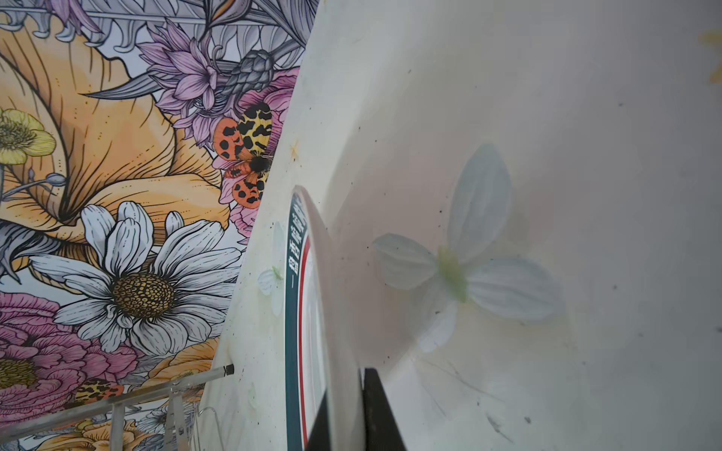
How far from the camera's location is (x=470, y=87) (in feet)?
0.48

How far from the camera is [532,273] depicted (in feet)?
0.39

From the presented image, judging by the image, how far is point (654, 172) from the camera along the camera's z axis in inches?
3.67

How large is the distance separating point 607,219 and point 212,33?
369 mm

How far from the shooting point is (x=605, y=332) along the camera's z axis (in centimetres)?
10.0

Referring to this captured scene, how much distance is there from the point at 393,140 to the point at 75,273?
45.3 centimetres

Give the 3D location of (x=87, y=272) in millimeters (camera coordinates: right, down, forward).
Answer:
(-373, 42, 352)

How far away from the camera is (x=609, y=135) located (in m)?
0.10

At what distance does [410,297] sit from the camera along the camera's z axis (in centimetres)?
17.0

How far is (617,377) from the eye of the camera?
0.10 meters

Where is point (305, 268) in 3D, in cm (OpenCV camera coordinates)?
(-3.2, 1.8, 16.8)

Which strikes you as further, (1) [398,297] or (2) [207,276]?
(2) [207,276]

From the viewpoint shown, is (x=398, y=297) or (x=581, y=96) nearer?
(x=581, y=96)

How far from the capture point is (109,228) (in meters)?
0.33

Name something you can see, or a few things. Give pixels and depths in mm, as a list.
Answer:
- teal-rimmed plate (305,312): 176 mm

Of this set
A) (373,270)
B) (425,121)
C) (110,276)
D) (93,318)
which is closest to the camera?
(425,121)

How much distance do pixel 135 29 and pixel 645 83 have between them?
380 mm

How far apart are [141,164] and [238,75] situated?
15.7 centimetres
